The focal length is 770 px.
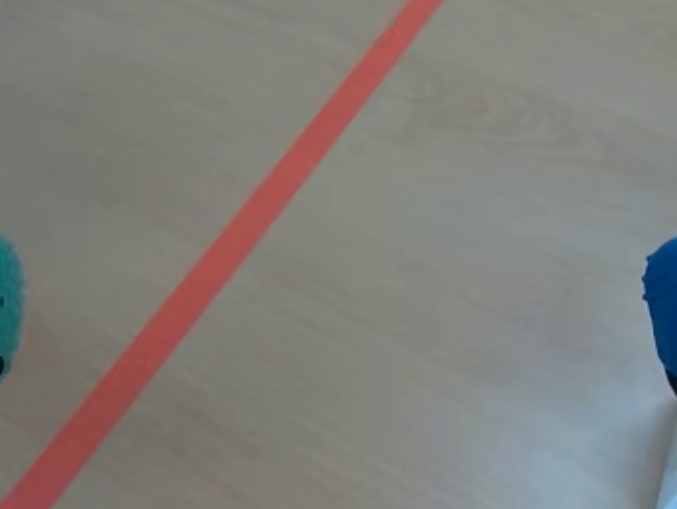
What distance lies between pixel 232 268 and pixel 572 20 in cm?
26.0

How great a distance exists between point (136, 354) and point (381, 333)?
113 mm

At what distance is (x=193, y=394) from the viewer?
0.349 metres

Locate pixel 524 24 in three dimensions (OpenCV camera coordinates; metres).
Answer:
(0.115, -0.142, 0.464)

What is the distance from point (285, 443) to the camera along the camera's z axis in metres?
0.331

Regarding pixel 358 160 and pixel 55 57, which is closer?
pixel 358 160

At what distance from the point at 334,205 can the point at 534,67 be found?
150 mm

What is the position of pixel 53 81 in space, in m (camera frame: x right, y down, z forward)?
(-0.171, -0.105, 0.478)

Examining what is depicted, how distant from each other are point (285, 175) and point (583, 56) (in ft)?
0.630

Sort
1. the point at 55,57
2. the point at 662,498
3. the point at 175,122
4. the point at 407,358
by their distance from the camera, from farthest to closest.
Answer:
the point at 55,57 → the point at 175,122 → the point at 407,358 → the point at 662,498

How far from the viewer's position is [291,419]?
1.105ft

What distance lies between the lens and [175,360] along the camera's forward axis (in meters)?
0.359

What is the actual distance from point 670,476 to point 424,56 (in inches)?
10.83

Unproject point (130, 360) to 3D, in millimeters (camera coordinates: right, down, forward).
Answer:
(-95, 48, 362)

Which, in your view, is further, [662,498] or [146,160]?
[146,160]

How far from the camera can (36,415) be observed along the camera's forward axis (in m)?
0.351

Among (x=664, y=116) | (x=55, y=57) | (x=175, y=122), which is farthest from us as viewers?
(x=55, y=57)

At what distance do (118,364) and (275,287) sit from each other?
79 millimetres

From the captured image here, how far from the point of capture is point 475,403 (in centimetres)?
33.1

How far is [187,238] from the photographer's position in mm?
398

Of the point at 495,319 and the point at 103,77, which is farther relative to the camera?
the point at 103,77

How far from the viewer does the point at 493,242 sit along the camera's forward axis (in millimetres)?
377

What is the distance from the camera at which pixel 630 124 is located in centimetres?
41.1
